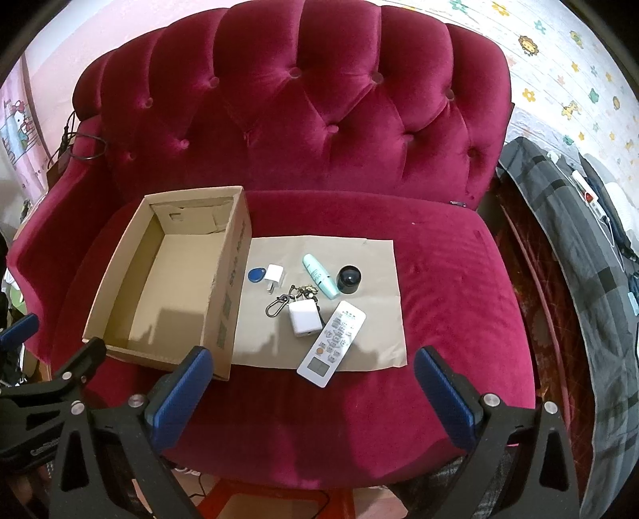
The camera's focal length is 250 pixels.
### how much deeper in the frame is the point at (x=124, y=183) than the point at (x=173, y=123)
~9.8 centimeters

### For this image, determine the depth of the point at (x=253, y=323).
~37.5 centimeters

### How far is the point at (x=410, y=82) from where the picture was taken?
~36.7 centimeters

